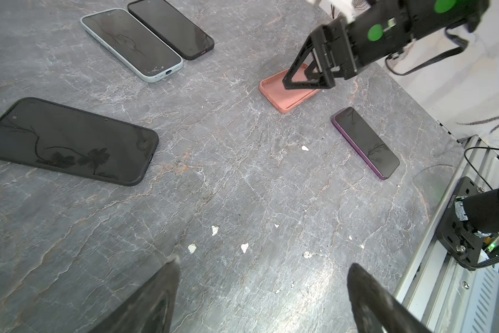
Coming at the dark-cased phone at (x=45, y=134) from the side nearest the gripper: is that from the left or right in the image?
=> right
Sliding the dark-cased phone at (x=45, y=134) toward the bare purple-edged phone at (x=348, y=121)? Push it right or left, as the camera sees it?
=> right
